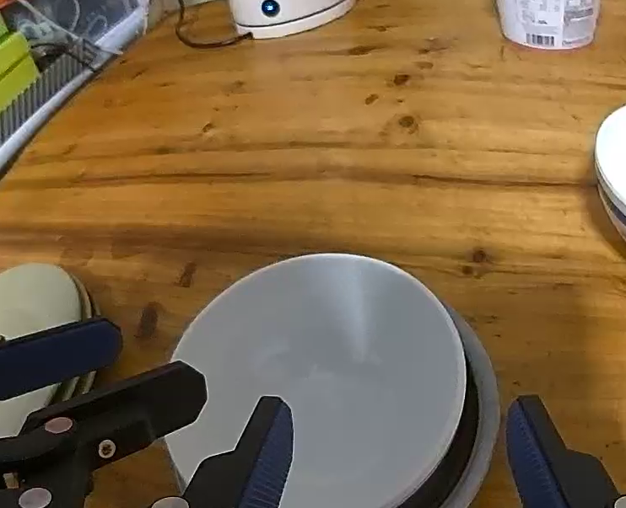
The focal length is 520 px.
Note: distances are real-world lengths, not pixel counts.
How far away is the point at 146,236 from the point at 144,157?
0.353 feet

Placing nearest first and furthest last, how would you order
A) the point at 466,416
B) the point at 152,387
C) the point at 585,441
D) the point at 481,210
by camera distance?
the point at 152,387, the point at 466,416, the point at 585,441, the point at 481,210

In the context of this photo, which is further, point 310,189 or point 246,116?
point 246,116

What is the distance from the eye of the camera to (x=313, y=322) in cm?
20.6

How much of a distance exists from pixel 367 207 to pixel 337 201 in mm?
21

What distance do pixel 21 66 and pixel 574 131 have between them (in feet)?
2.271

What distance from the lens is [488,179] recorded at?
0.303 meters

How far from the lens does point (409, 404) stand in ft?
0.537

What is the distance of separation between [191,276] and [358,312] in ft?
0.490

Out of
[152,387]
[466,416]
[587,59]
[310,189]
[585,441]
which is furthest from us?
[587,59]

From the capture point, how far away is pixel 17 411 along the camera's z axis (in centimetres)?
25.1

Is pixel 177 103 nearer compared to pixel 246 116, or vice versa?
pixel 246 116

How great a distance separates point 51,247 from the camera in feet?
1.265

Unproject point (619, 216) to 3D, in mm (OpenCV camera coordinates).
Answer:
(133, -17, 197)

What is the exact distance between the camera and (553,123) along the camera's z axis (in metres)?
0.326

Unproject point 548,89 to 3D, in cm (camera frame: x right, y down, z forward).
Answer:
(17.8, -13.0, 35.6)

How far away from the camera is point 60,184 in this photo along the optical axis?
0.450 metres

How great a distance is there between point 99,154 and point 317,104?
0.217m

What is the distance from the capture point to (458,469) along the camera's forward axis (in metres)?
0.154

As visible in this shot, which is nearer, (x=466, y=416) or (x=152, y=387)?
(x=152, y=387)

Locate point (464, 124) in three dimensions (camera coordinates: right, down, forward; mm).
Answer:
(105, -93, 348)

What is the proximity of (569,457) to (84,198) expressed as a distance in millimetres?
423

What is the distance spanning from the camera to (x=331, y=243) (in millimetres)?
301
